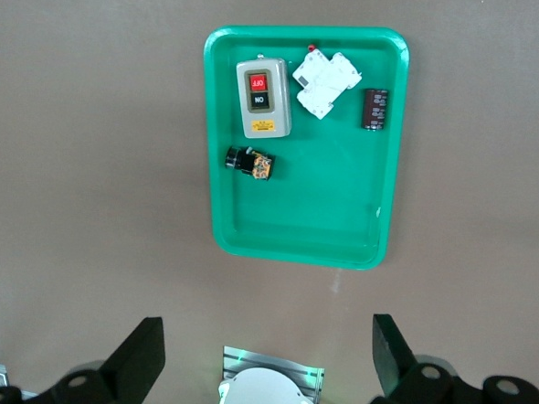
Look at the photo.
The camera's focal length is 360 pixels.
### how far in front of the tool tip is the green tray seen at (321, 212), along the approach
A. 37.3 cm B. 16.7 cm C. 25.0 cm D. 55.7 cm
A

### To get my fingers lined up with the green tray seen at (321, 212), which way and how far do I move sideways?
A. left: 5.3 cm B. right: 5.3 cm
B

